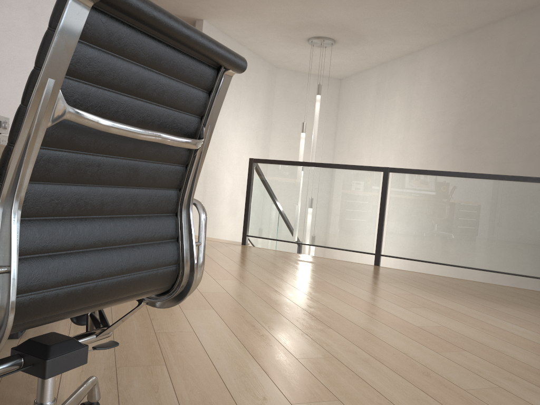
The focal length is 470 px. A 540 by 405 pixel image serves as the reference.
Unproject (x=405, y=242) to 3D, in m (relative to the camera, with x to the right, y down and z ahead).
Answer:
(1.34, 0.39, 4.64)

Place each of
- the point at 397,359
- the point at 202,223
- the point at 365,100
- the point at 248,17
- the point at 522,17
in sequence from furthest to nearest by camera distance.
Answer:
the point at 365,100 → the point at 248,17 → the point at 522,17 → the point at 397,359 → the point at 202,223

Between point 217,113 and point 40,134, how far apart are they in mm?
443

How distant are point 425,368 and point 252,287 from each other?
148 centimetres

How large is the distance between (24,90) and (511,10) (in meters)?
5.25

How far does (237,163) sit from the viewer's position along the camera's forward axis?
6.99m

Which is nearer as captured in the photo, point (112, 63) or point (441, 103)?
point (112, 63)

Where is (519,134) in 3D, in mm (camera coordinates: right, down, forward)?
(2493, -682, 4668)

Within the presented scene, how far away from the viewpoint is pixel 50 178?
0.76 m

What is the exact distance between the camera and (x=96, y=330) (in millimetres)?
1112

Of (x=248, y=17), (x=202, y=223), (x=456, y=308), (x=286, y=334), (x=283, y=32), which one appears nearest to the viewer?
(x=202, y=223)

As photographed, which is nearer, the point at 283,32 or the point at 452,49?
the point at 452,49

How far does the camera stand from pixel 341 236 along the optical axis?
16.1ft

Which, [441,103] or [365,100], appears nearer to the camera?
[441,103]

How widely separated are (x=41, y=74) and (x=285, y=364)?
1535mm

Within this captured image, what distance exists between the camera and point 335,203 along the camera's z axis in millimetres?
4940

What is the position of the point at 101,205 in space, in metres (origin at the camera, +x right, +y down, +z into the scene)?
(-0.31, 0.01, 0.87)

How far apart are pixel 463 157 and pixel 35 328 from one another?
4.77 meters

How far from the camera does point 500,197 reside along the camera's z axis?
14.1ft

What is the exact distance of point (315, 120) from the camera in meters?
6.14

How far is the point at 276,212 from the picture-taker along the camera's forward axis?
17.2ft

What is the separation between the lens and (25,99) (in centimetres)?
66

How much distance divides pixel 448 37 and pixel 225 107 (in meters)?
2.99
